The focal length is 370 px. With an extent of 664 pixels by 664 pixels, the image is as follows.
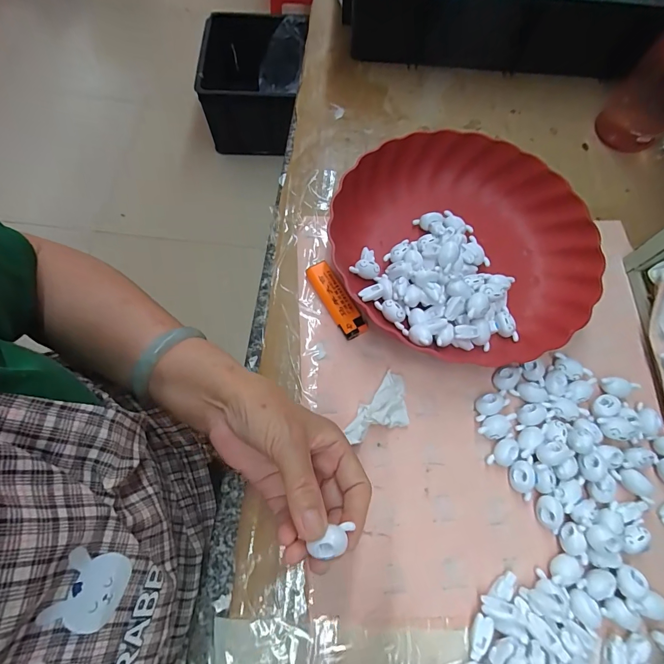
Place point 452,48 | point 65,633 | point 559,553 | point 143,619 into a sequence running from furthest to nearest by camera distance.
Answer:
point 452,48, point 559,553, point 143,619, point 65,633

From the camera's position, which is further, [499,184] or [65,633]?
[499,184]

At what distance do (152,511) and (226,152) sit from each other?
154.7cm

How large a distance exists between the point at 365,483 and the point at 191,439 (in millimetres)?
181

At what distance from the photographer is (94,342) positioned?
28.5 cm

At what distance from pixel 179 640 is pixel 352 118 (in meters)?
0.549

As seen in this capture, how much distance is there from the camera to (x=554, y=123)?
47.8 cm

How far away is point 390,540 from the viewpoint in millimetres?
286

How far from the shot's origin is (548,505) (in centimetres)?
29.0

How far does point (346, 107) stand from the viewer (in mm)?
473

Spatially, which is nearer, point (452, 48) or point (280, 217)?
point (280, 217)

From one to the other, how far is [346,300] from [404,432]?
0.128 metres

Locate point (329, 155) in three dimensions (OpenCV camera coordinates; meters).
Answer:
(-0.003, -0.205, 0.435)

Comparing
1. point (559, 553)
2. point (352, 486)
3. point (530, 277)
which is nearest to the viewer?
point (352, 486)

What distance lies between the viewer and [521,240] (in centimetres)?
39.8

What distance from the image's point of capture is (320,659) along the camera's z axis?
0.841ft

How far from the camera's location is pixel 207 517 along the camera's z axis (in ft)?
1.083

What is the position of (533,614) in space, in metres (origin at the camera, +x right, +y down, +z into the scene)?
(0.142, 0.199, 0.264)

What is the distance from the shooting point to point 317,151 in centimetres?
43.8

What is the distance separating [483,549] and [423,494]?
0.059 meters

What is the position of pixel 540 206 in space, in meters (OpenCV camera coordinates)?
(0.217, -0.130, 0.390)

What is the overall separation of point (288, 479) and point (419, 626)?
15.7 cm
